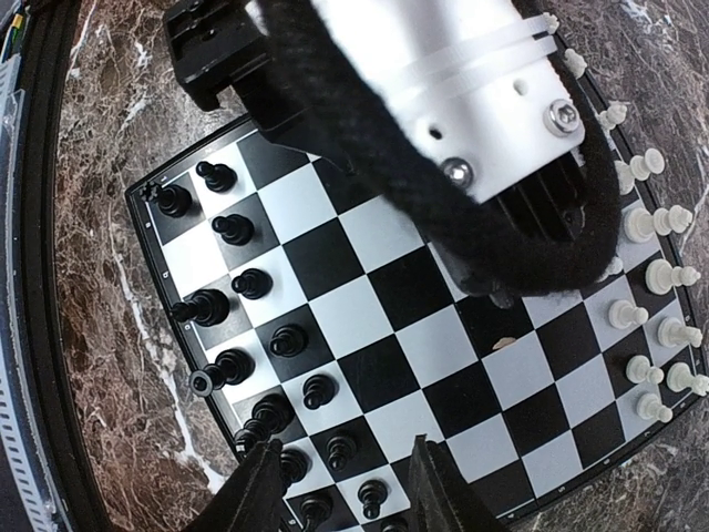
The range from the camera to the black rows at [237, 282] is 0.178 m.
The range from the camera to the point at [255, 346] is 0.188 m.
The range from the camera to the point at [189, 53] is 0.090 m.
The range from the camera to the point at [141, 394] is 0.214 m.
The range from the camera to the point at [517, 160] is 0.062 m.
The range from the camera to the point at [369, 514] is 0.159 m.
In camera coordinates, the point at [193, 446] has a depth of 0.209 m.
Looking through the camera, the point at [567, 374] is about 0.170 m away.
